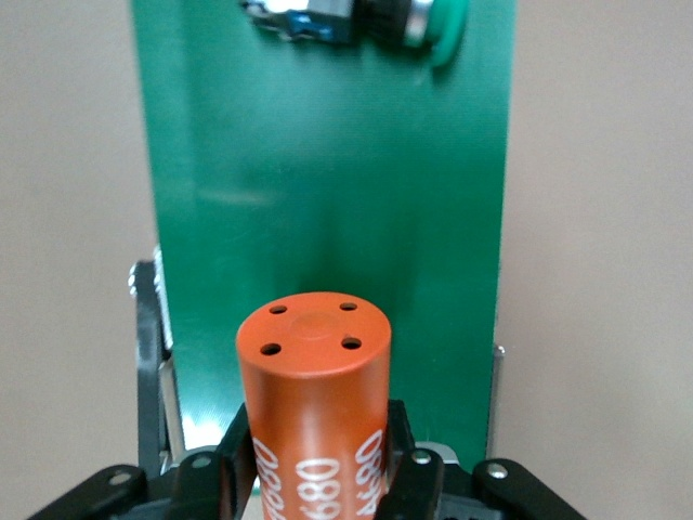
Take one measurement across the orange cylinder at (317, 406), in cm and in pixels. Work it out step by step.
Actual span ≈ 4.1 cm
Edge pixels: (246, 406), (387, 406)
Span in pixels = 387 - 246 = 141 px
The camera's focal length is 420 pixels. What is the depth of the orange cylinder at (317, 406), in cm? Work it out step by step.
Distance = focal length · actual span / span in pixels = 420 · 4.1 / 141 = 12.2 cm
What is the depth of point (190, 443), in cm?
20.0
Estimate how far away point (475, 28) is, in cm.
15.8
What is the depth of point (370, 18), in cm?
14.7
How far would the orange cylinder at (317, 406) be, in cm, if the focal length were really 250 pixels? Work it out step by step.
Distance = focal length · actual span / span in pixels = 250 · 4.1 / 141 = 7.3 cm
